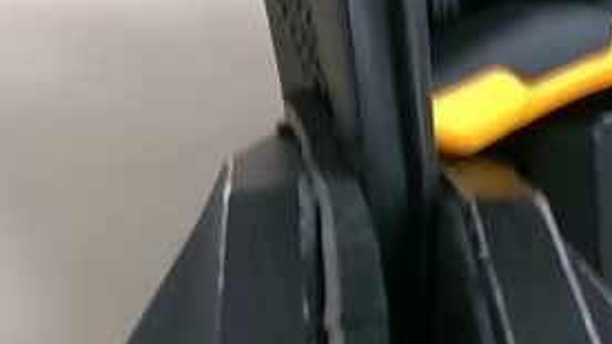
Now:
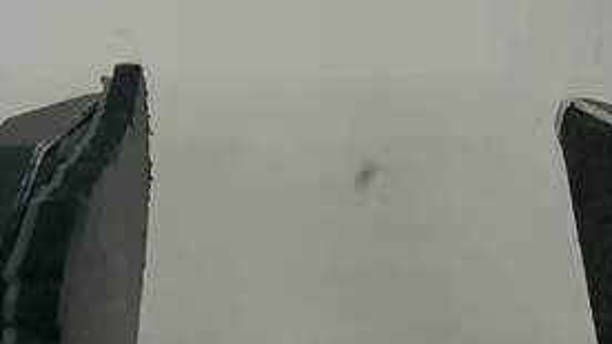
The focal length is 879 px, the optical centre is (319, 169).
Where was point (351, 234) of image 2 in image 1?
out of view
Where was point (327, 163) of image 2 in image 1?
out of view
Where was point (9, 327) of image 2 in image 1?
on the gripper
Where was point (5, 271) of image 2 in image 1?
on the gripper
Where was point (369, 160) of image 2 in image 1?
out of view
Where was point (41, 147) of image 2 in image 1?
on the gripper
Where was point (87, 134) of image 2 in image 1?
on the gripper
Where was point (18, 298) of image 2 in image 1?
on the gripper
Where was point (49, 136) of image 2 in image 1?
on the gripper
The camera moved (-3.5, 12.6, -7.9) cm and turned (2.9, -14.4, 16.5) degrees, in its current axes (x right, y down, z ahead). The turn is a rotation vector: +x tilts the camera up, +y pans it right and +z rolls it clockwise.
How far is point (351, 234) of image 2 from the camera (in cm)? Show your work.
Same point in image 1: out of view, so can't triangulate
Estimated depth ≈ 11.7 cm
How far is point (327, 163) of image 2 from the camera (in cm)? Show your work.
Same point in image 1: out of view, so can't triangulate
Estimated depth ≈ 12.7 cm
